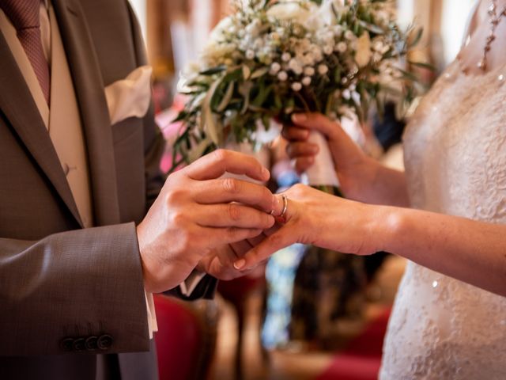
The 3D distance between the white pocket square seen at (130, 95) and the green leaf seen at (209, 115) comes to 123 mm.
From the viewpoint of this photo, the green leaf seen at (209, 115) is 1064 mm away.
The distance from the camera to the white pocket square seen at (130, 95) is 974 mm.
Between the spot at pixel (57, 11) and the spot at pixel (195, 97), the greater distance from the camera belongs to the spot at pixel (195, 97).
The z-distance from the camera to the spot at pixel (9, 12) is 899 mm.
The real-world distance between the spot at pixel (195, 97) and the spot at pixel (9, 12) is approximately 282 mm.
